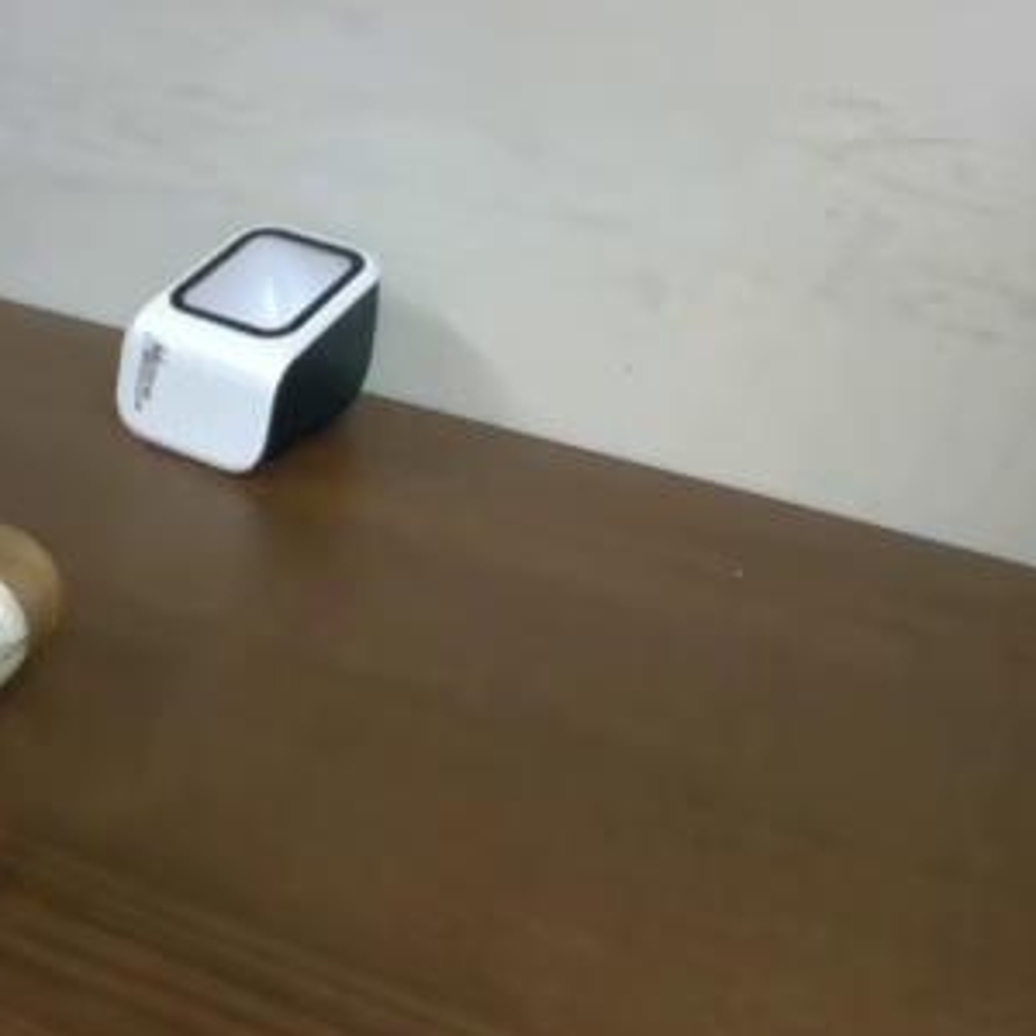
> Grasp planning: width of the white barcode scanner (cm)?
11.8 centimetres.
